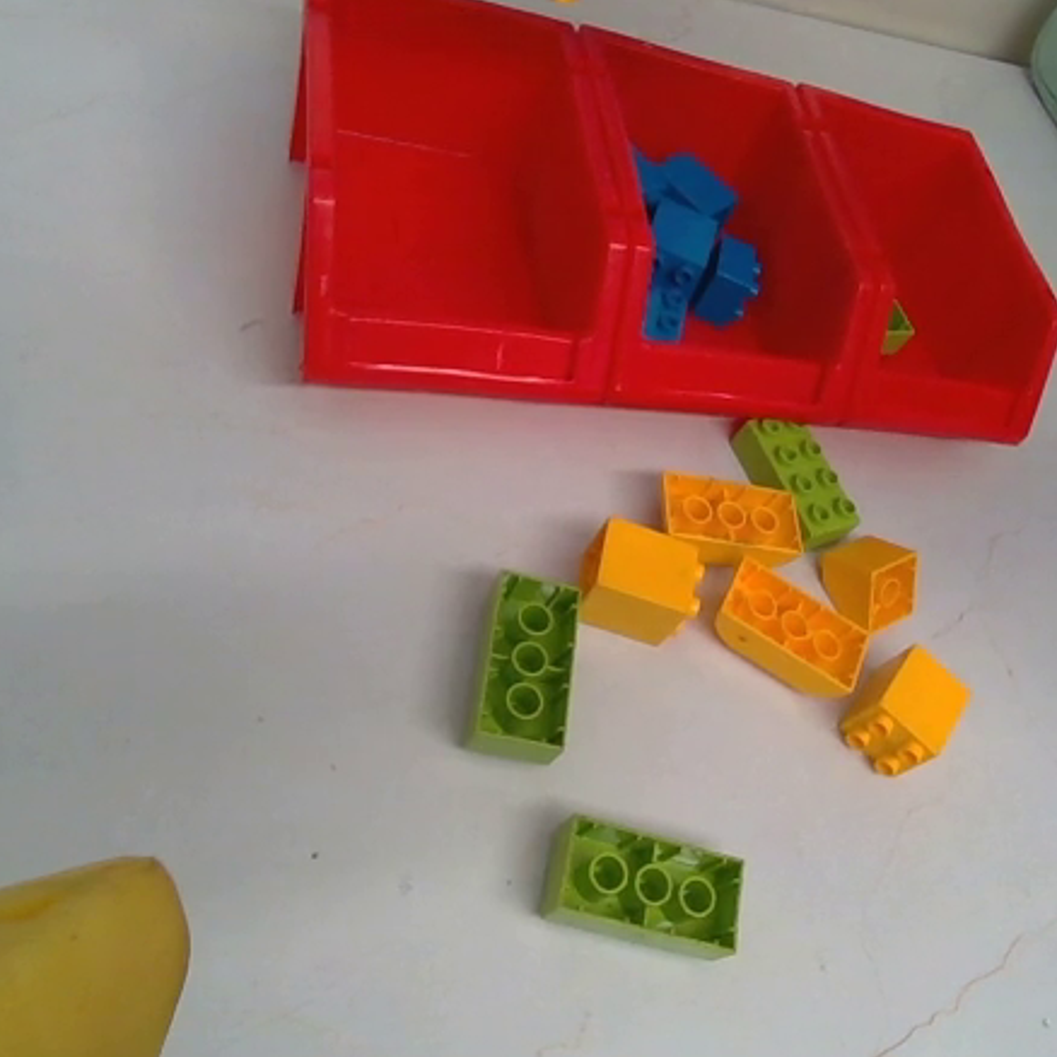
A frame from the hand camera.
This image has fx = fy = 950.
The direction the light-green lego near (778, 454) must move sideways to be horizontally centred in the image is left.
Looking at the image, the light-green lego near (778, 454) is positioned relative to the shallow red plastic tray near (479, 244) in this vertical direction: down.
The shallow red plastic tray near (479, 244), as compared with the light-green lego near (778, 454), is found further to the left in the image.
